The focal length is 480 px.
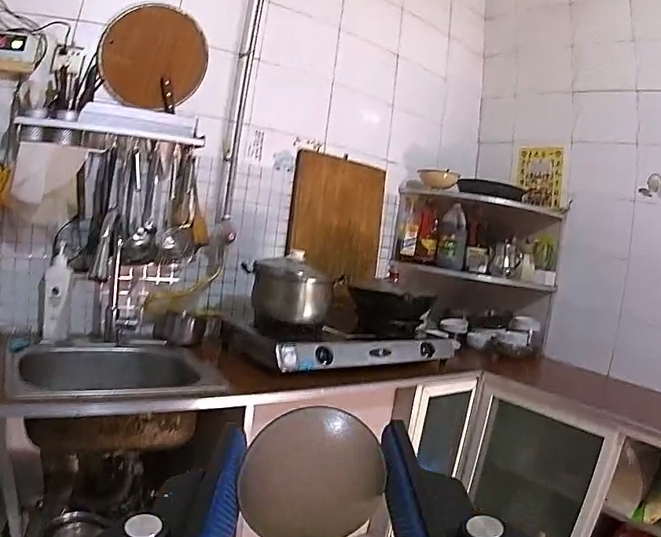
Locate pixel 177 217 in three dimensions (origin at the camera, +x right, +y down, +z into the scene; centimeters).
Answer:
(-47.5, -16.5, 146.2)

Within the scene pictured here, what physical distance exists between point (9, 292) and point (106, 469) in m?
0.612

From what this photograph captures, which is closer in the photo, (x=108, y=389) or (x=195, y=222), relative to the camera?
(x=108, y=389)

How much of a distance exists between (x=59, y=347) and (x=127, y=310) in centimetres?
27.4

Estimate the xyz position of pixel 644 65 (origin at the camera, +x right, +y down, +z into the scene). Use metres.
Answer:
(1.373, -0.925, 1.672)

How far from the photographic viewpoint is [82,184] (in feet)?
4.151

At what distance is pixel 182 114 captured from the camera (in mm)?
1486

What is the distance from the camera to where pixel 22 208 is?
3.620 ft

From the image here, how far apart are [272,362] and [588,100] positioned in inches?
71.63

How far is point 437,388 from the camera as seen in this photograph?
4.952ft

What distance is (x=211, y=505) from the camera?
7.9 cm

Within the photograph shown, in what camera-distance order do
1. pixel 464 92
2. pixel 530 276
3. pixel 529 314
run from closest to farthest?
pixel 530 276, pixel 529 314, pixel 464 92

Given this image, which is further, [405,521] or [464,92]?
[464,92]

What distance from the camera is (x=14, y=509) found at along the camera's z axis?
81.3 cm

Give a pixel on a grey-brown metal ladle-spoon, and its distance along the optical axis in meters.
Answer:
[312,488], 0.099 meters

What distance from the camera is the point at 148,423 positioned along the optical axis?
102.0 centimetres

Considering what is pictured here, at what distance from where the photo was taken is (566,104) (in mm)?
2008

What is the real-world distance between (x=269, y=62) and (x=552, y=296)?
153.4cm
